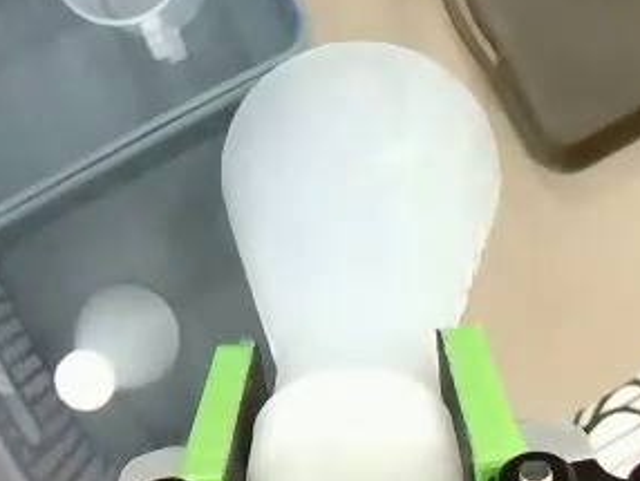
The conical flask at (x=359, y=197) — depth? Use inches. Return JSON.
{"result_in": 7.3}

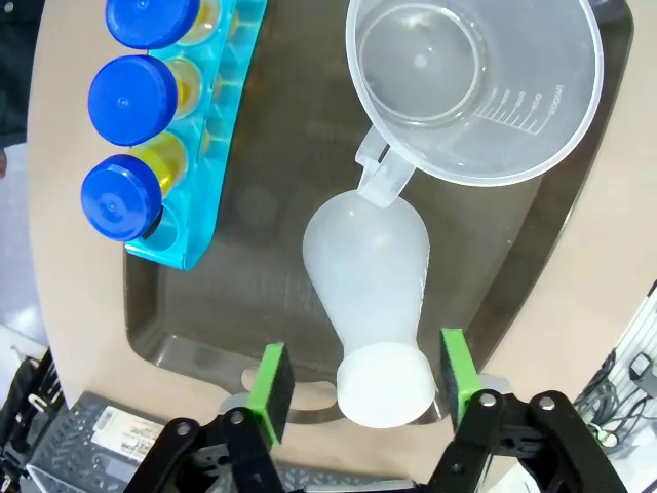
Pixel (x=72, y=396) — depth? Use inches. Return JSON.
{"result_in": 14.3}

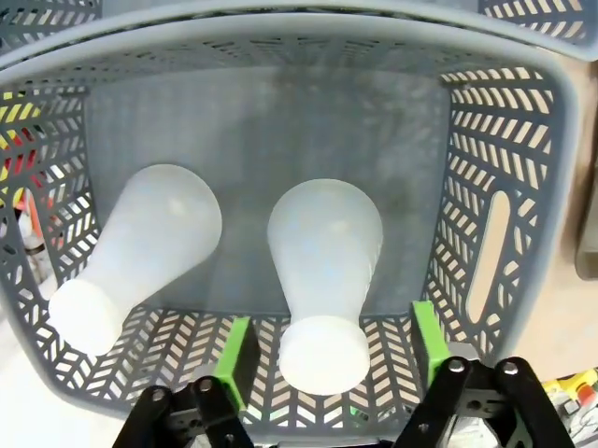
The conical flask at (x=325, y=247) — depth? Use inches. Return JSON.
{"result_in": 7.4}

